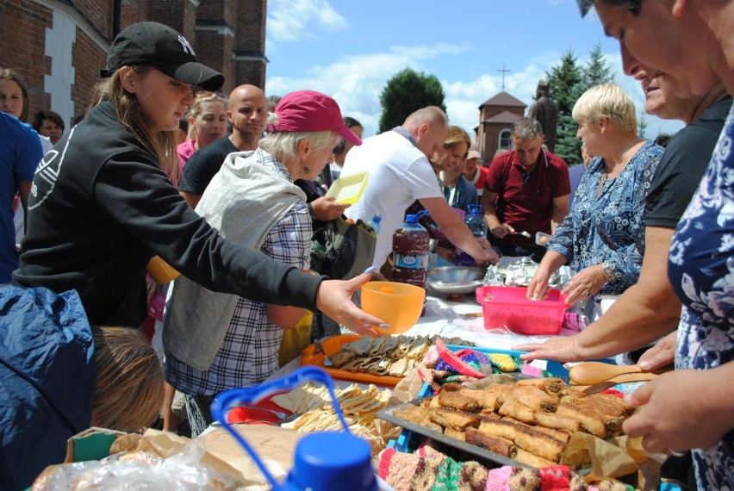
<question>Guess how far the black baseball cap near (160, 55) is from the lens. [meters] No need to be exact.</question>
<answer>1.5</answer>
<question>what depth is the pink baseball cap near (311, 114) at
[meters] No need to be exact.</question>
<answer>1.9</answer>
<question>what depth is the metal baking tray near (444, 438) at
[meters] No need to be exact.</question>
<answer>1.2</answer>
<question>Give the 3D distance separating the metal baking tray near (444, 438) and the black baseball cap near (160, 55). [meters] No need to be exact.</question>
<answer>1.0</answer>
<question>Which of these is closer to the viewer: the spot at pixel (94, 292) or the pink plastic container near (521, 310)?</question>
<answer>spot at pixel (94, 292)</answer>
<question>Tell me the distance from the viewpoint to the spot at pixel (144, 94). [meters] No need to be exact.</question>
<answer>1.5</answer>
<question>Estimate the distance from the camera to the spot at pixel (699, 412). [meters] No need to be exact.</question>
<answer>0.9</answer>
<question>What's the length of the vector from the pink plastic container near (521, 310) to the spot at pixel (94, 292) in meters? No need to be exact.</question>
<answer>1.3</answer>
